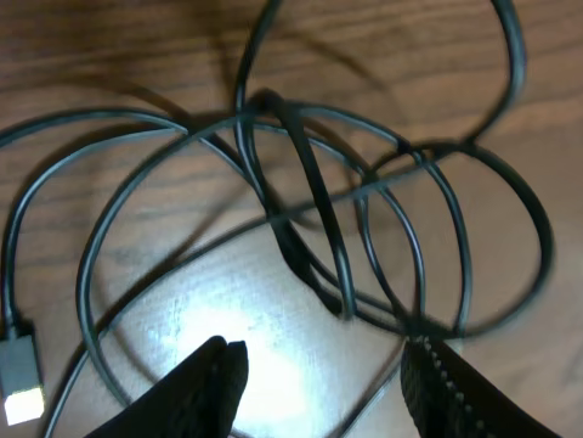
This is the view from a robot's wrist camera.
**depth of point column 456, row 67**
Roughly 0.209m

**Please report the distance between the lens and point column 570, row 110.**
Roughly 0.239m

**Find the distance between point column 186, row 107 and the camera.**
Roughly 0.177m

